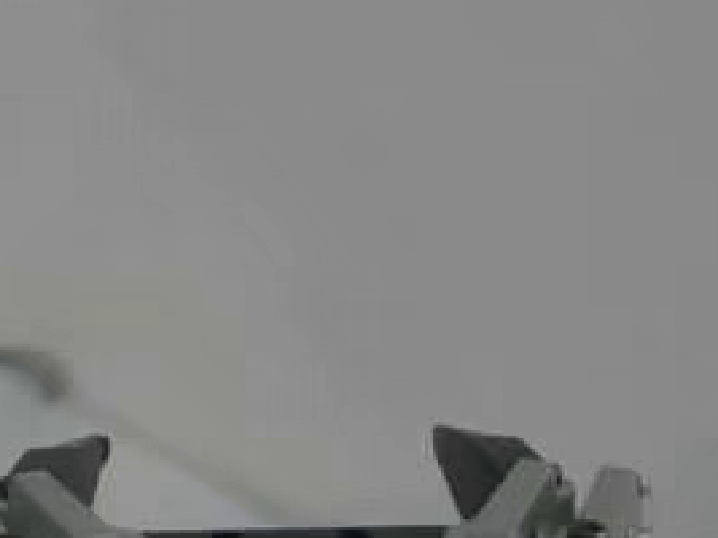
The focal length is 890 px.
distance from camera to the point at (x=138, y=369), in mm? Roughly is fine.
550
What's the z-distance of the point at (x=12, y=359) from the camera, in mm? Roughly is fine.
575
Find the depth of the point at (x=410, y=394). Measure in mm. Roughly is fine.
511
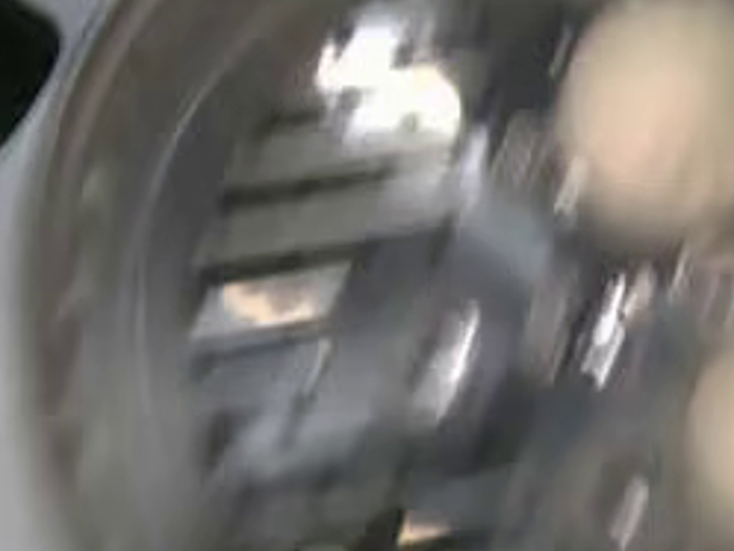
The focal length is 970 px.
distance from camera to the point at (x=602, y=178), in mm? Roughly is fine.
319
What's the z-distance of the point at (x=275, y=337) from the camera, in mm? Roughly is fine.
319
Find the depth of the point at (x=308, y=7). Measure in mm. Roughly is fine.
326
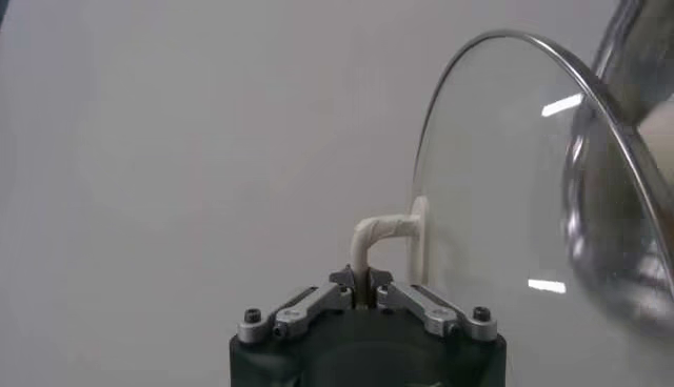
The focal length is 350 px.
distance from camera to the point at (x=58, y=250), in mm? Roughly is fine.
604
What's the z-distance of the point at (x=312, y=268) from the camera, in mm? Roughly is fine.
559
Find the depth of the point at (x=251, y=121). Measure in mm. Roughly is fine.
607
